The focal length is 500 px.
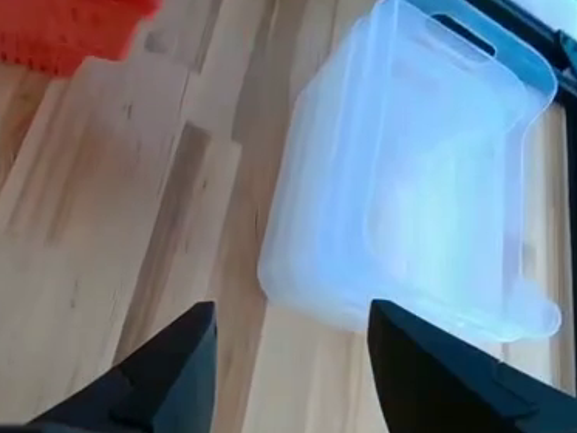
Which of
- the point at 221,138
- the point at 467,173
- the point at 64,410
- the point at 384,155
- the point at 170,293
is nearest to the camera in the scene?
the point at 64,410

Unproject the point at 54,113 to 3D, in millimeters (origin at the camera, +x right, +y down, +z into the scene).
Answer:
(-137, -60, 287)

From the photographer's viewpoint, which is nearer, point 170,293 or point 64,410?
point 64,410

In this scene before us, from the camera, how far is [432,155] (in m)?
0.449

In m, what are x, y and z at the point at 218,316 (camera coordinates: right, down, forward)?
(-0.043, 0.062, 0.309)

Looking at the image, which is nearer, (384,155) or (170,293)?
(170,293)

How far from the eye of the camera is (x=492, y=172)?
485 millimetres

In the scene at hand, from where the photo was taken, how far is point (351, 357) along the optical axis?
353 millimetres

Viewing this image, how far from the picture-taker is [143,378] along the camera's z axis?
0.224ft

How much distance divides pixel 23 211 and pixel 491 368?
258 millimetres

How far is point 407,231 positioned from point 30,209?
0.277 meters

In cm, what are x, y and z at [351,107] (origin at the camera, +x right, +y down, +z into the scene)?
(3.8, -6.6, 31.6)

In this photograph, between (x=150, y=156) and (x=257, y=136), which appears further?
(x=257, y=136)

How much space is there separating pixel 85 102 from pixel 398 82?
0.247m

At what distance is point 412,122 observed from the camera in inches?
17.52

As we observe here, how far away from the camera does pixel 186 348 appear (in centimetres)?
7.8

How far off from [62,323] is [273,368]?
0.132 meters

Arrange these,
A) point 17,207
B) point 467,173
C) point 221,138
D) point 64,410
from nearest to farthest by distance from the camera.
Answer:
point 64,410, point 17,207, point 221,138, point 467,173

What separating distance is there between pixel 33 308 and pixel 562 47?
610mm

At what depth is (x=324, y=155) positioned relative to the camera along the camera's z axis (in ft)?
1.091

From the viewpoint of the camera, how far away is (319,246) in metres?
0.282

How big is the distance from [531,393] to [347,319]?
0.875 feet

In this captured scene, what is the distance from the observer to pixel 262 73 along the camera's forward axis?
37.6cm
